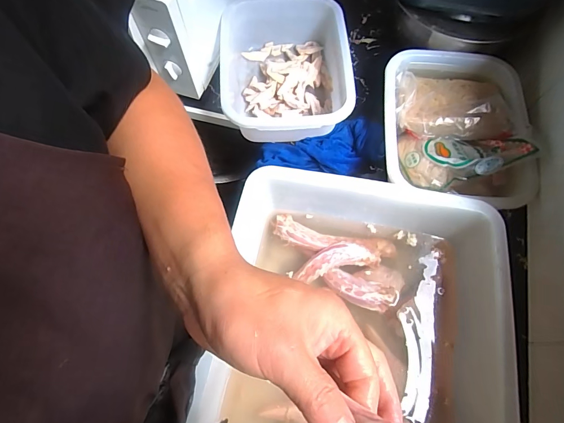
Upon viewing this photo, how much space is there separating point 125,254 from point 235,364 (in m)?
0.12

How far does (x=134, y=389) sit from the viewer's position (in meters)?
0.26

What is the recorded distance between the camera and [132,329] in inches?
9.99

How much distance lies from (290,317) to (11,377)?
0.14 meters

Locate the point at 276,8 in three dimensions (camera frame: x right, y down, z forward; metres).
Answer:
(-0.011, -0.434, 0.744)

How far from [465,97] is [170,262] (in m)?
0.61

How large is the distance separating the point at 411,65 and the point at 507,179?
27.2 centimetres

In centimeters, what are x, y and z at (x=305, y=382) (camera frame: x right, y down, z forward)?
(1.2, 8.6, 17.6)

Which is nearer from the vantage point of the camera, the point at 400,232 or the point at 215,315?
the point at 215,315

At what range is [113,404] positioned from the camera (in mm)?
237

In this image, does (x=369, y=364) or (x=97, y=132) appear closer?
(x=369, y=364)

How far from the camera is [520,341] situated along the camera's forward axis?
50.0 cm

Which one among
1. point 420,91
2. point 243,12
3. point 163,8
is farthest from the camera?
point 243,12

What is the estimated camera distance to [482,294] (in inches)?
19.83

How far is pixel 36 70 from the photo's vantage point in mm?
181

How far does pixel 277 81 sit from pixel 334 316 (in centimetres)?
63.2

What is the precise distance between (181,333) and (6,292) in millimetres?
211

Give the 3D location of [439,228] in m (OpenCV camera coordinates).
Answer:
(0.251, 0.027, 0.557)

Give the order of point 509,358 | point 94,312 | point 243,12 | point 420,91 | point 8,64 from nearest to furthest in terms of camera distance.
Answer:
point 8,64, point 94,312, point 509,358, point 420,91, point 243,12

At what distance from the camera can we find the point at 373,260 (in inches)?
22.60

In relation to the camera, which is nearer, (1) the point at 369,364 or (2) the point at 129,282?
(1) the point at 369,364

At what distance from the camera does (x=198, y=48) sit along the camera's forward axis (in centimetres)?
68.1

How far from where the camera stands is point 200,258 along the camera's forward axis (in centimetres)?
21.3
